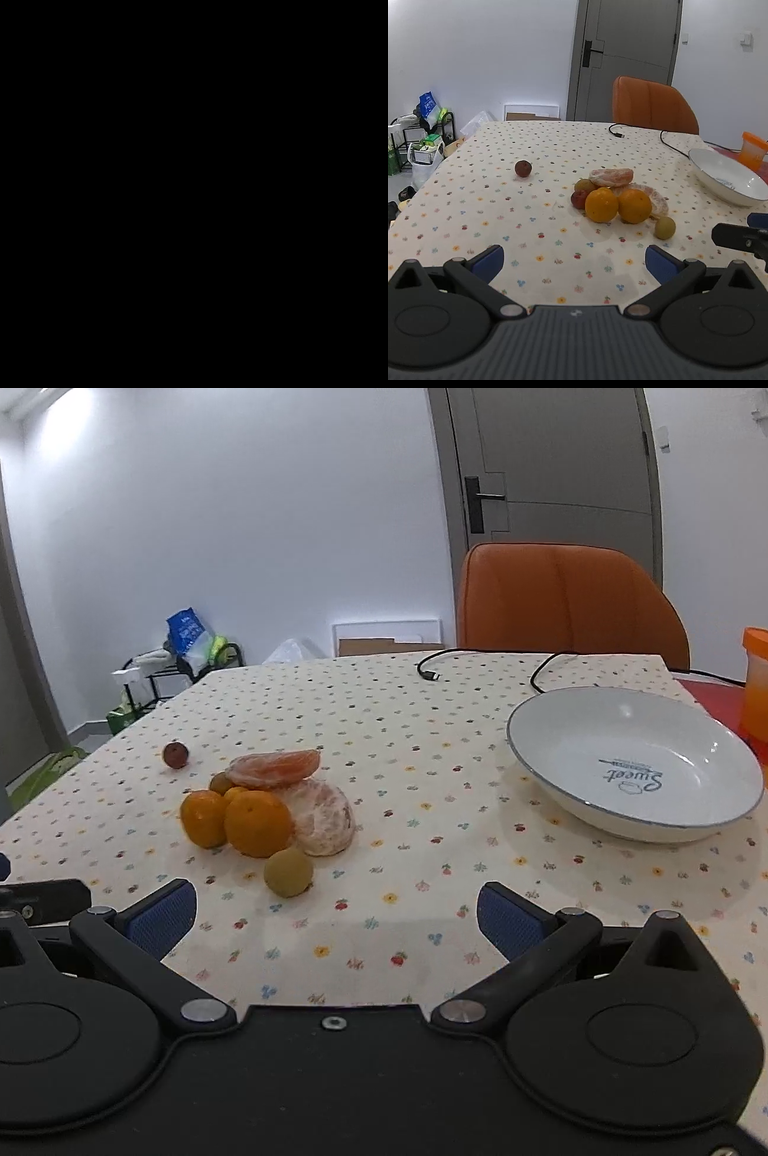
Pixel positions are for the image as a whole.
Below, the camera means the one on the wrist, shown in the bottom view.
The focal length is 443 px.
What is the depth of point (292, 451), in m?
1.459
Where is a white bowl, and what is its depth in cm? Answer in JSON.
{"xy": [636, 766], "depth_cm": 28.8}
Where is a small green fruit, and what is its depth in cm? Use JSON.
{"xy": [288, 873], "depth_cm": 23.8}
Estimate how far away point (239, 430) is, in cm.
144.3
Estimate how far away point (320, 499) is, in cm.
155.6
